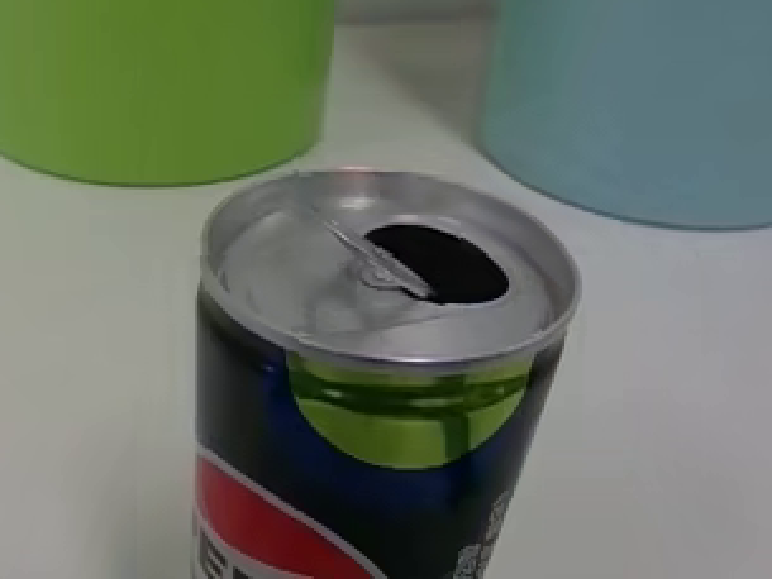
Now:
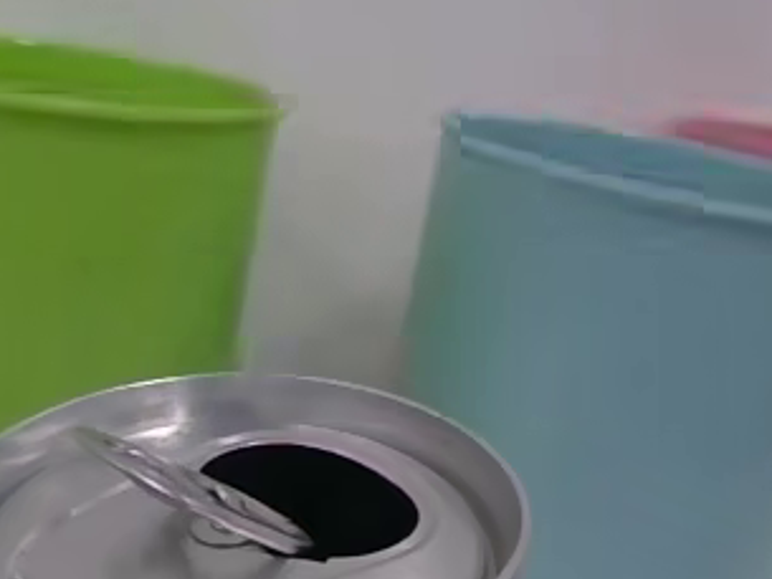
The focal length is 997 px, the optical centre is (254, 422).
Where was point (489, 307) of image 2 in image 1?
out of view
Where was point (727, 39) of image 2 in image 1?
out of view
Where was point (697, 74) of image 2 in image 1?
out of view
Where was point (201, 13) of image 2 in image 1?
out of view
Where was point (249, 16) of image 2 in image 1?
out of view
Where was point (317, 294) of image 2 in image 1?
out of view
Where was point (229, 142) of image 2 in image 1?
out of view
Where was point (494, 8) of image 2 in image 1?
out of view
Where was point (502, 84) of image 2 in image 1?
out of view
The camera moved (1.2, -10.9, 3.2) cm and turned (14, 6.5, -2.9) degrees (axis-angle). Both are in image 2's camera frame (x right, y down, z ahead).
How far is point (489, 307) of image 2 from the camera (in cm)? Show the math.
Same point in image 1: out of view, so can't triangulate
Depth ≈ 31.3 cm
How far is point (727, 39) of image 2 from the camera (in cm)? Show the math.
Same point in image 1: out of view, so can't triangulate
Depth ≈ 53.7 cm
